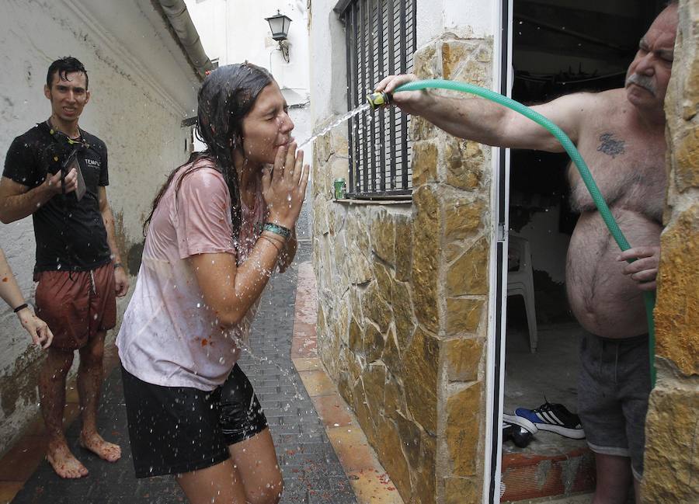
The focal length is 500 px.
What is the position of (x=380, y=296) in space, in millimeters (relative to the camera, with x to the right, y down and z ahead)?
(182, 256, 2900)

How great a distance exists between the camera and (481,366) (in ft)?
7.05

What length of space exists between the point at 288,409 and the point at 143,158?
4554mm

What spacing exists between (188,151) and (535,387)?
944 cm

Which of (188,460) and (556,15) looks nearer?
(188,460)

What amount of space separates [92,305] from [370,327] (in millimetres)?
1673

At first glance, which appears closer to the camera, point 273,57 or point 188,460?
point 188,460

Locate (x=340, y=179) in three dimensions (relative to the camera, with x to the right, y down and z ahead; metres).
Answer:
(-0.07, -0.56, 3.89)

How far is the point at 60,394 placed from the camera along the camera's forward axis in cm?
285

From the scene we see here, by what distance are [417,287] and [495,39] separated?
108 cm

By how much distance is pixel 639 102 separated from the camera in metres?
1.55

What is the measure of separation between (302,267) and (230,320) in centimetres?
842

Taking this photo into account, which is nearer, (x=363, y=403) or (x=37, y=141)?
(x=37, y=141)

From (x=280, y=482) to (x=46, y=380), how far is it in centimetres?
171

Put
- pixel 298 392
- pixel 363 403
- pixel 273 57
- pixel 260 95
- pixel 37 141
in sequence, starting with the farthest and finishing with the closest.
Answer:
1. pixel 273 57
2. pixel 298 392
3. pixel 363 403
4. pixel 37 141
5. pixel 260 95

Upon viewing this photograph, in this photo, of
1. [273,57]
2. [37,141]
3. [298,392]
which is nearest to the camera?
[37,141]

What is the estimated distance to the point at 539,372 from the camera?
3.67 metres

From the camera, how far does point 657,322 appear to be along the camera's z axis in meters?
0.99

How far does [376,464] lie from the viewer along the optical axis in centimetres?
300

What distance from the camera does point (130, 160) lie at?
20.3ft

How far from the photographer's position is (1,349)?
10.0 feet

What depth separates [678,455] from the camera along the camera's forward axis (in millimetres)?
910

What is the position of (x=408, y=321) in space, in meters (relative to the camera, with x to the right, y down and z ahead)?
(0.29, 0.34, 2.47)
